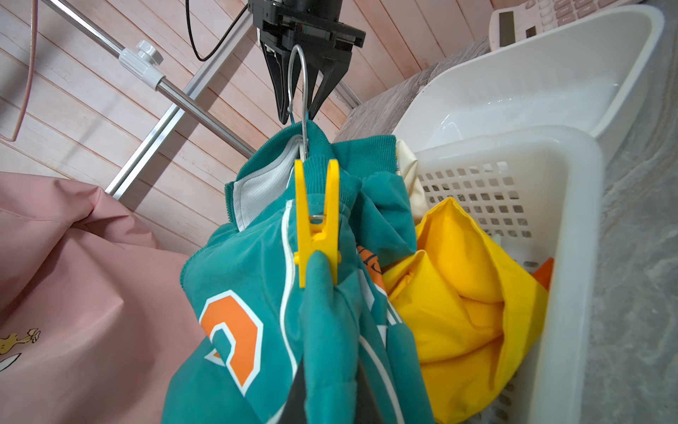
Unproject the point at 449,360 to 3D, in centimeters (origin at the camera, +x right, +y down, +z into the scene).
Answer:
(8.2, 9.5, 16.7)

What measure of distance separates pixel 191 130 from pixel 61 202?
316mm

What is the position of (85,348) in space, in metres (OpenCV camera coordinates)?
(-0.262, 0.130, 0.251)

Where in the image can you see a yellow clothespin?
(317, 220)

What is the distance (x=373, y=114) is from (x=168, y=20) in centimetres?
54.8

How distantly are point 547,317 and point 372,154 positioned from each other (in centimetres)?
14.5

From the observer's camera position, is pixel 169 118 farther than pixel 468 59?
Yes

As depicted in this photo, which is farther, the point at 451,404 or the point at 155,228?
the point at 155,228

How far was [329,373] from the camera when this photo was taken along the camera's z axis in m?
0.063

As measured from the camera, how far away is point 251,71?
68.2 centimetres

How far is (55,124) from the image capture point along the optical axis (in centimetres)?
49.4

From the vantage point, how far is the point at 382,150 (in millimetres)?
205

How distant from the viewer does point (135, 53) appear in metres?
0.338

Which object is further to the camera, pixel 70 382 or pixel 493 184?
pixel 70 382

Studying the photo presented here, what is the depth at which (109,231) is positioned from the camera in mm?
422

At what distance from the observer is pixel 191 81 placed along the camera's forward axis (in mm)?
576

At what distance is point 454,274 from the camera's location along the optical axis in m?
0.191

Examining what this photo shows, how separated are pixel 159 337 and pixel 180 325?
0.033m
